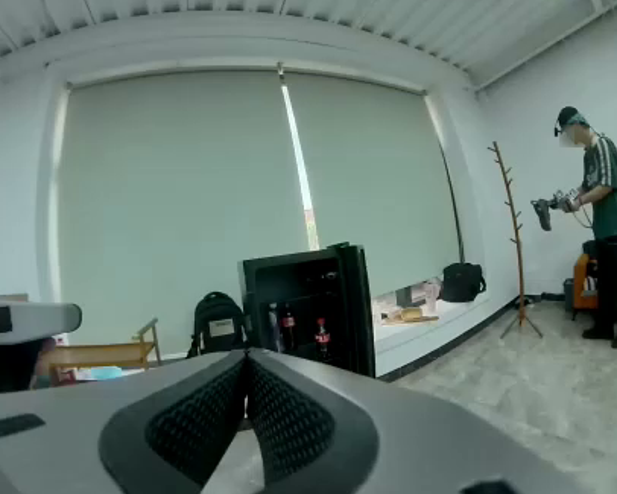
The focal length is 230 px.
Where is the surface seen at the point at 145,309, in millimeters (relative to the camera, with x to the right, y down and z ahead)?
(-978, 407, 1155)

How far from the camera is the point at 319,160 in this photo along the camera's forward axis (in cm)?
168.5

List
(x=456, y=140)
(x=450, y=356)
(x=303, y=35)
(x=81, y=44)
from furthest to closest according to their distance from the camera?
(x=456, y=140) → (x=450, y=356) → (x=303, y=35) → (x=81, y=44)

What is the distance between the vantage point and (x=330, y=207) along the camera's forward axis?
5.552 feet

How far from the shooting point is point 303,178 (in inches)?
63.78

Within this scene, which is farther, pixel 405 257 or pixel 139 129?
pixel 405 257

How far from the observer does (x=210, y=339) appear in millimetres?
1136

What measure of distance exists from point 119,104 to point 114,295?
1359 mm

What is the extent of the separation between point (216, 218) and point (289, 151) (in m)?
0.73

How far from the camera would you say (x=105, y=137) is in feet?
3.45

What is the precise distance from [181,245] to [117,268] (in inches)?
17.29

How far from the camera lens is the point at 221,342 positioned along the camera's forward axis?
116.0 cm

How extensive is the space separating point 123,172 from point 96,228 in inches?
16.22

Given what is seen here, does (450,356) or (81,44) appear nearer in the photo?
(81,44)

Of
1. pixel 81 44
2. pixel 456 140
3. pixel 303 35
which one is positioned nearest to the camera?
pixel 81 44

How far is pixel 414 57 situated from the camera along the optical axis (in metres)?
1.97

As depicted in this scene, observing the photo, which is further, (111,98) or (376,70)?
(376,70)

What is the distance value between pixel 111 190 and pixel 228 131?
35.39 inches

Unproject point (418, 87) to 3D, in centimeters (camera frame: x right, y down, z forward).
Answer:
(132.5, -173.1, 223.2)

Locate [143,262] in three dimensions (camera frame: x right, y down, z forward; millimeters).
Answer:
(-992, 108, 1162)

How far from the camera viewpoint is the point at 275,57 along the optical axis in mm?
1485

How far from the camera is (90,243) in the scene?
39.94 inches

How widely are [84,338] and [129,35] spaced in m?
2.15
